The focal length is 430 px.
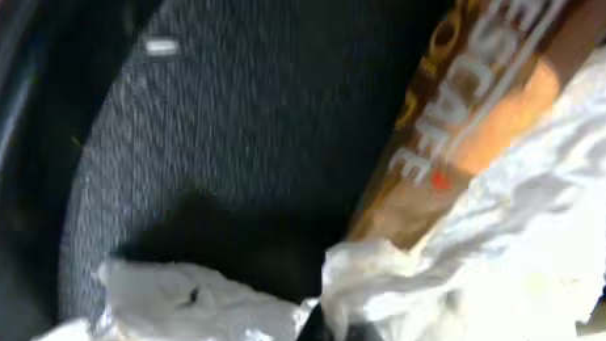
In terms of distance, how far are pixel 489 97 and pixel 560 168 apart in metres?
0.028

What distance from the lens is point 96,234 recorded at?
0.113 m

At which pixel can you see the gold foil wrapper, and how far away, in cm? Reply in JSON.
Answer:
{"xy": [474, 81], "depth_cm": 8.7}

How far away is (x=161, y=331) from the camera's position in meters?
0.119

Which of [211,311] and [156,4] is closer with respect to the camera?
[156,4]

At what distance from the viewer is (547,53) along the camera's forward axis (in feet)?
0.263

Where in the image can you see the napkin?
(487, 264)

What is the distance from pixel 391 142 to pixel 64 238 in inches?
3.36

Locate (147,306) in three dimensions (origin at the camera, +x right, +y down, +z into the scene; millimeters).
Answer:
(-42, 37, 119)

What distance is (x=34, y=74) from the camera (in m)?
0.084

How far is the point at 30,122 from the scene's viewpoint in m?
0.090

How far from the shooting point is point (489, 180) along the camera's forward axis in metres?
0.097

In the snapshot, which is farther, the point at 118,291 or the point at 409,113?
the point at 118,291

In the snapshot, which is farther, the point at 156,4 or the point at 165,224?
the point at 165,224

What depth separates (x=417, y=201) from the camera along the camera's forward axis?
0.099 metres

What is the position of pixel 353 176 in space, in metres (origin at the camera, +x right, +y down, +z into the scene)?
(0.013, 0.002, 0.111)

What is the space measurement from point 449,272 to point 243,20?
7.4 cm

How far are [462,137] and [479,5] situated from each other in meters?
0.027

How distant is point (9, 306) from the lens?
0.369ft
